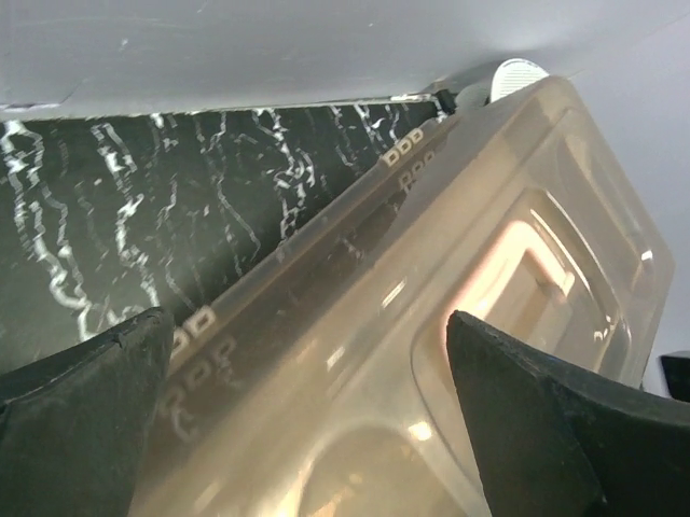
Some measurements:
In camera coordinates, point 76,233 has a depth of 327 mm.
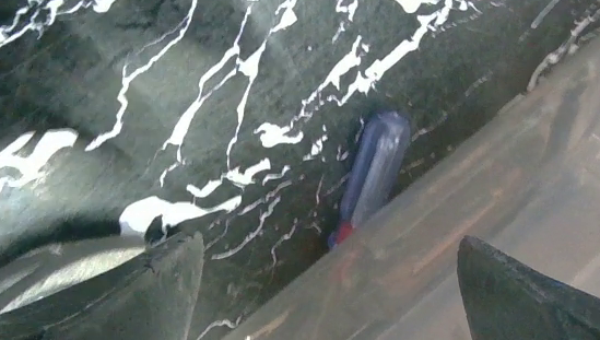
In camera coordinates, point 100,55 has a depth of 138 mm.
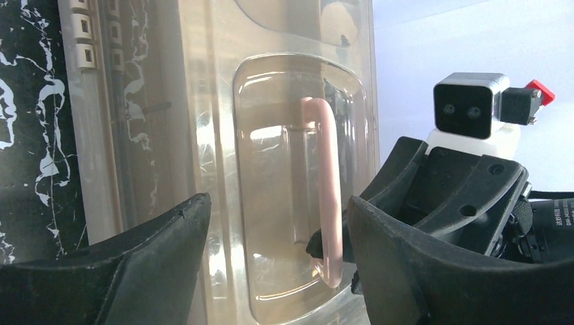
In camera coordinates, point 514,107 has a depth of 197 mm.
